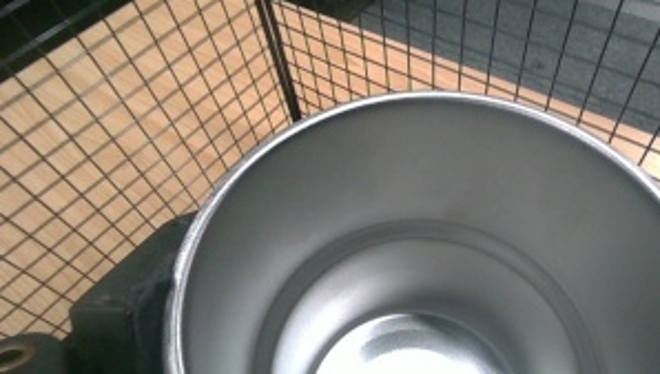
The spot at (38, 118) sits 39 cm from the camera.
Judging by eye, the spot at (286, 89) is 28 cm from the camera.
From the viewpoint, the spot at (16, 111) is farther than the spot at (140, 364) by approximately 33 cm.
